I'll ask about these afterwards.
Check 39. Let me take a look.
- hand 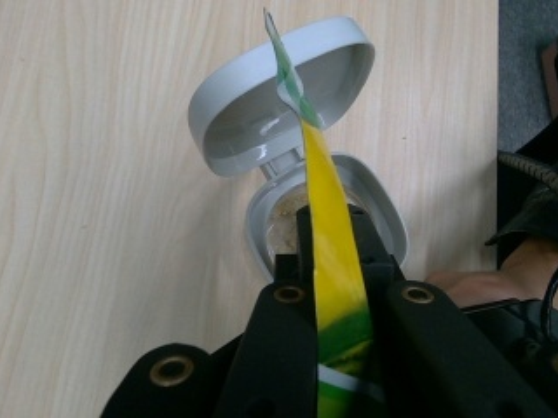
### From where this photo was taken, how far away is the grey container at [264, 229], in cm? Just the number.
19.1

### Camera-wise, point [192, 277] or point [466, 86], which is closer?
point [192, 277]

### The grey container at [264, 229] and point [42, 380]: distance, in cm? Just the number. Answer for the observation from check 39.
19.6

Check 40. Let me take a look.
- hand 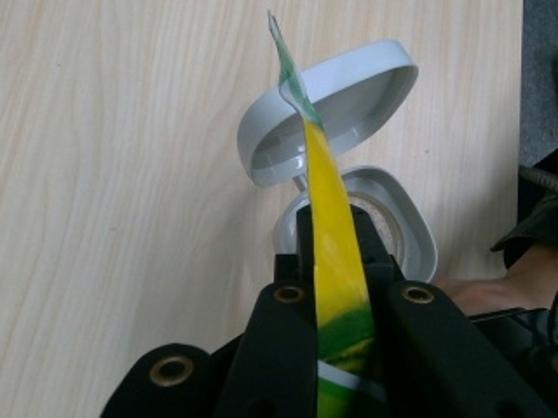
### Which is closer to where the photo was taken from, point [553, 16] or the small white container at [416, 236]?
small white container at [416, 236]

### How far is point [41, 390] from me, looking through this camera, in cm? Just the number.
26.3

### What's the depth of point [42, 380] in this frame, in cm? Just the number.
26.4

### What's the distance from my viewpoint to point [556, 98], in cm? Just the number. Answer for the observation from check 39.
99.0

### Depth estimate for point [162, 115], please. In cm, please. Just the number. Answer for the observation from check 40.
30.2

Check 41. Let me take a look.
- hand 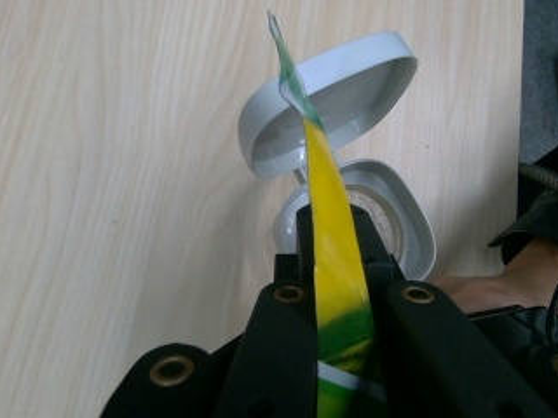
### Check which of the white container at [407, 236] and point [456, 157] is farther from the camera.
point [456, 157]

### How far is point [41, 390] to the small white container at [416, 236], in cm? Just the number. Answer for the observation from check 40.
26.6

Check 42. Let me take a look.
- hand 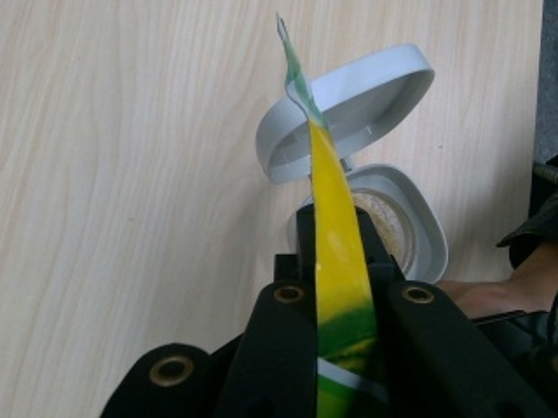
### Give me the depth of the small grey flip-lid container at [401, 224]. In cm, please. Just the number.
20.9

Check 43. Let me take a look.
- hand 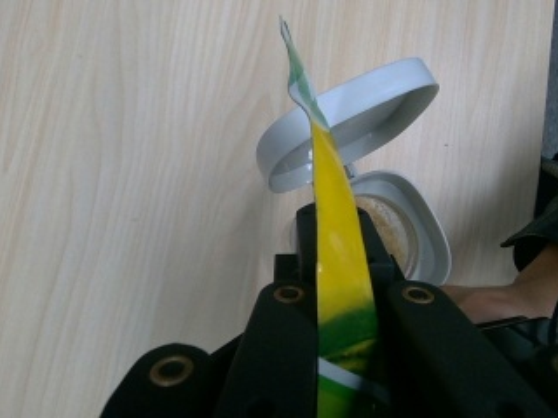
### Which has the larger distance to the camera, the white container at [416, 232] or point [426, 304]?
white container at [416, 232]

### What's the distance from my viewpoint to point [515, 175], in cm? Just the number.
30.5

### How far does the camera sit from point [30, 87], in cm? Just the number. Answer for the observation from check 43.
30.3

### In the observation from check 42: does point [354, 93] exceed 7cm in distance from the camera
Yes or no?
Yes.

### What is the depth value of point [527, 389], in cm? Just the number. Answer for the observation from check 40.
4.8

